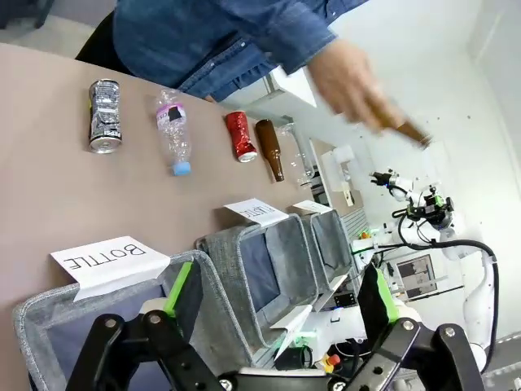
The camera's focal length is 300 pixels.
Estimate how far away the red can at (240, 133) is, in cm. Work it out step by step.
Real span ≈ 13.1 cm
Endpoints: (233, 112), (249, 160)
Span in the image = √((249 − 233)² + (160 − 112)²) = 51 px
Depth = focal length × real span / span in the image = 300 × 13.1 / 51 = 77.1 cm
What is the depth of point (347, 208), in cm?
223.3
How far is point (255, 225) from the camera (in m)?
0.544
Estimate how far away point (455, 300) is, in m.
2.911
